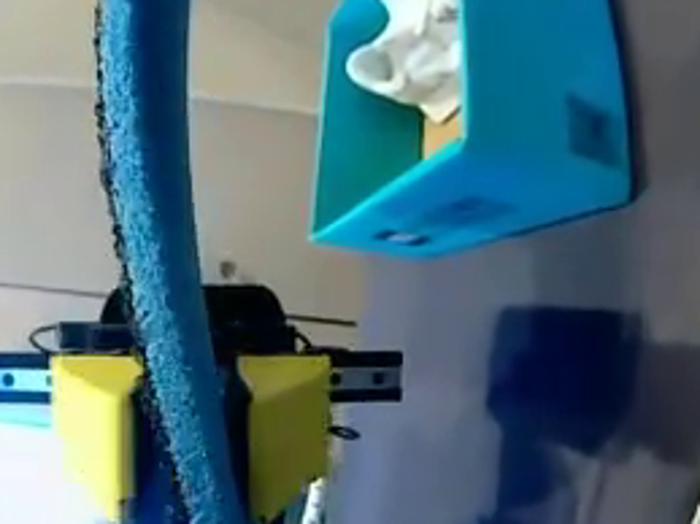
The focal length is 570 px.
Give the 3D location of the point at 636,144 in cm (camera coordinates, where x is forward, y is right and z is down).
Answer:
(36.4, 20.5, -8.7)

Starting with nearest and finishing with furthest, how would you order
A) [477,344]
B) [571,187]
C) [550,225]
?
[571,187] → [550,225] → [477,344]

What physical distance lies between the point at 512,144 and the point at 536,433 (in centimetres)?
23.5

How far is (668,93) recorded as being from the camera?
1.094ft

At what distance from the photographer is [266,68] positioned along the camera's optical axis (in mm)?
1806

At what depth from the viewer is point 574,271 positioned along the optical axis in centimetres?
42.2

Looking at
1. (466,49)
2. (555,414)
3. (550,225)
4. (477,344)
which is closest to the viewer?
(466,49)

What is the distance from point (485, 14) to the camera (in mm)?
341

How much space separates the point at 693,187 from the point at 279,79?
1.654 meters

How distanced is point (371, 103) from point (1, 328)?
158.4cm

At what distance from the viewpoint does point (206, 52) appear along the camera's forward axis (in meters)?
1.757

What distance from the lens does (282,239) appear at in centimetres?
185.1

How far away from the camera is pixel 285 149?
71.17 inches

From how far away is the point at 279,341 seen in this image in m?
0.182

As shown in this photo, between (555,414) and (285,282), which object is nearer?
(555,414)

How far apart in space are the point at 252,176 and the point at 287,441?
1749mm

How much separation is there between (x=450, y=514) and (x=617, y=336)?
0.274 m

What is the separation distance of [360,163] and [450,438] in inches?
13.41

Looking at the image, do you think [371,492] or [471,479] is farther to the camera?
[371,492]

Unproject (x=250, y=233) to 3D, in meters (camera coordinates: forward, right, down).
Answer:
(1.821, -0.320, -0.093)

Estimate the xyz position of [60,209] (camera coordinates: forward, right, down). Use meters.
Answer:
(1.656, -0.915, -0.188)

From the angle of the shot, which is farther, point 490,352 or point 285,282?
point 285,282

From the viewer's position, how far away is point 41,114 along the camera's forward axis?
1595 millimetres
